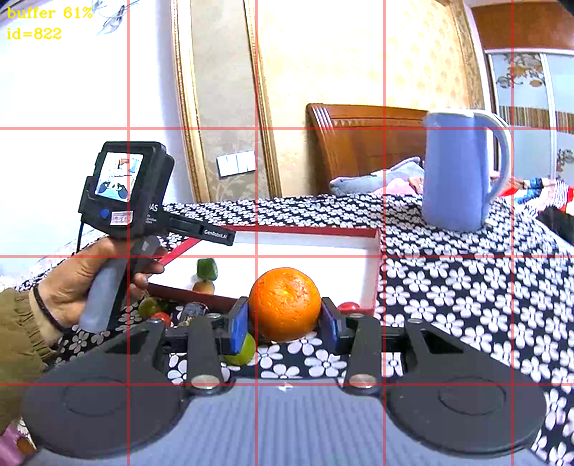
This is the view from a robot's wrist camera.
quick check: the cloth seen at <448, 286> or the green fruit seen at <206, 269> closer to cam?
cloth
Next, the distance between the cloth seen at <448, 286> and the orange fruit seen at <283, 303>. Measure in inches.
10.5
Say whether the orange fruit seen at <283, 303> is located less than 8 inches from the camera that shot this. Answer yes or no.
yes
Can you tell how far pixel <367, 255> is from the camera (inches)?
15.2
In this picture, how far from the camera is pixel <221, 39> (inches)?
37.7
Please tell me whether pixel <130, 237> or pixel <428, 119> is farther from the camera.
pixel <428, 119>
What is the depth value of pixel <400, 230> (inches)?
18.6
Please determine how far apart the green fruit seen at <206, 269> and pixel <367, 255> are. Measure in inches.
9.1
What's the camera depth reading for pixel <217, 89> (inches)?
40.7
